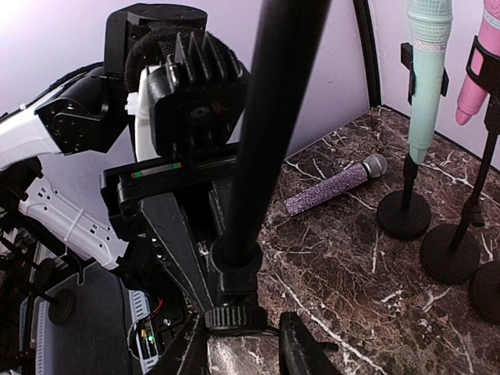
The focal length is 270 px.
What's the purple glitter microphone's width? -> Roughly 4.0 centimetres.
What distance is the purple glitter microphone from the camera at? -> Roughly 51.3 centimetres.
